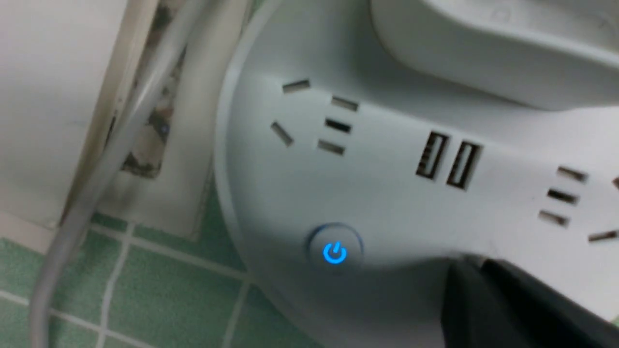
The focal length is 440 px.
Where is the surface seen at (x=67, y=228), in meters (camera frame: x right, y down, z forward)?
(-0.072, 0.013, 0.127)

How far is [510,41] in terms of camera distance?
6.9 centimetres

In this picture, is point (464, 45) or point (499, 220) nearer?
point (464, 45)

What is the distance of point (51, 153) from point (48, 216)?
18 mm

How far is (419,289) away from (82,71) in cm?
11.1

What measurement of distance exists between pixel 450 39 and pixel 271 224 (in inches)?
2.83

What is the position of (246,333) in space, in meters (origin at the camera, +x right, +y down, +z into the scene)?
(-0.027, 0.057, 0.164)

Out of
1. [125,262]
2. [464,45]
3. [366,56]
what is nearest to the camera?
[464,45]

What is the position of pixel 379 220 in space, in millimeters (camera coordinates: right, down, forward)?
(17, 11, 124)

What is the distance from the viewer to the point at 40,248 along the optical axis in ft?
0.46

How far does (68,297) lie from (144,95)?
9.4 cm

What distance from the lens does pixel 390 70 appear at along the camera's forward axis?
0.12m

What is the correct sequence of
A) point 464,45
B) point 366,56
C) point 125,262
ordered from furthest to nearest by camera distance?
point 125,262 → point 366,56 → point 464,45

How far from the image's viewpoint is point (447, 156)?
120 mm

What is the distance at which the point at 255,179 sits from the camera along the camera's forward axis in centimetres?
12.6

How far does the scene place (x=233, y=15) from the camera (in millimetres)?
141

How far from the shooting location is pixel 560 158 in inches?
4.62

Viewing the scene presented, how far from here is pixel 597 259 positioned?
121 millimetres

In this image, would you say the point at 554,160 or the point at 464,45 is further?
the point at 554,160

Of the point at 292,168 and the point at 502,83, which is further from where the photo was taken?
the point at 292,168

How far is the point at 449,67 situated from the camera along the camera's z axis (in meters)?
0.10

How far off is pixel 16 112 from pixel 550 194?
0.484 ft
